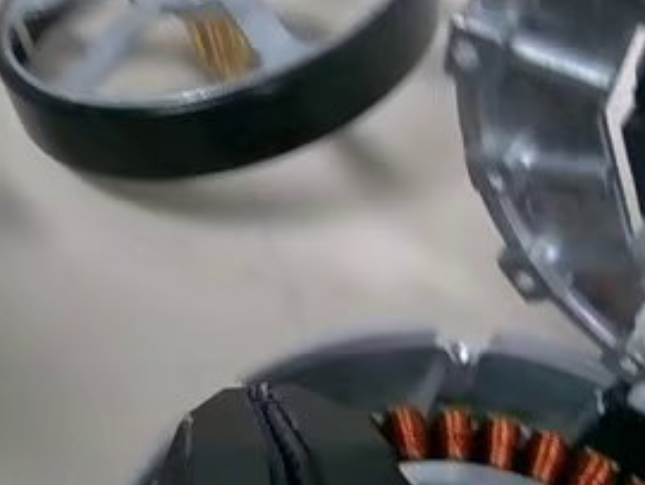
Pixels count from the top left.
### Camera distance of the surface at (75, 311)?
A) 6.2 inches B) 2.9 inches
A) 6.2 inches

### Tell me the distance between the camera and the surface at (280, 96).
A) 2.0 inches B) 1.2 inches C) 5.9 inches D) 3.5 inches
C) 5.9 inches

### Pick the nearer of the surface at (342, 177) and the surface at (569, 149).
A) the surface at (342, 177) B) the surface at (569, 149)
B) the surface at (569, 149)

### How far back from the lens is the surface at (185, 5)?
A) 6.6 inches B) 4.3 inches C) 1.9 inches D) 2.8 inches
A) 6.6 inches

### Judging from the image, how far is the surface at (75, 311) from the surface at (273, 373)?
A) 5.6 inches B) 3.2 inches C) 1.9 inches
C) 1.9 inches

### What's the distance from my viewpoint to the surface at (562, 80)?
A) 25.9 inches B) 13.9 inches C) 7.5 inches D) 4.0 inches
D) 4.0 inches

